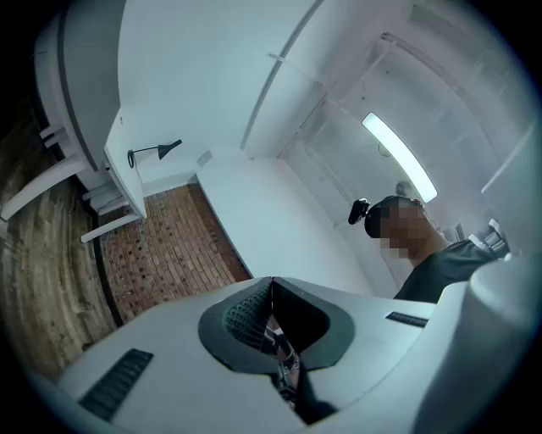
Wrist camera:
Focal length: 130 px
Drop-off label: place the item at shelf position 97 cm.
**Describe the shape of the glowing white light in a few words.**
Long, slightly curved strip

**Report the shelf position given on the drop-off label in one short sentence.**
The label gives the shelf position as 97 cm.

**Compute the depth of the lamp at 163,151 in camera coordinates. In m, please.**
0.82

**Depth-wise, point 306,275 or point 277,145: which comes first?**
point 306,275

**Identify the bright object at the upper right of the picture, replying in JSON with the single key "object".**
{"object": "ceiling light"}

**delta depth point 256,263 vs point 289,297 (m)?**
1.09

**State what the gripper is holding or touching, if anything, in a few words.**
Nothing clearly visible

